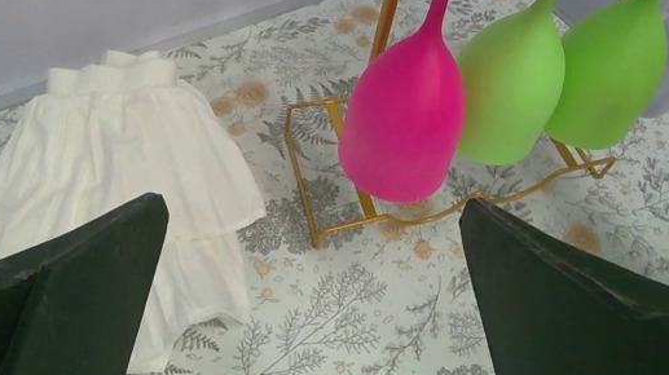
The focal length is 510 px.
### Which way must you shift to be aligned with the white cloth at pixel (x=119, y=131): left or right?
left

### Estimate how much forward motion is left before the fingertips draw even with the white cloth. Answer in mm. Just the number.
260

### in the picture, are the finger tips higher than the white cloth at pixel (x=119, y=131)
no

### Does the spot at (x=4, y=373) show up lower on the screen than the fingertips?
yes

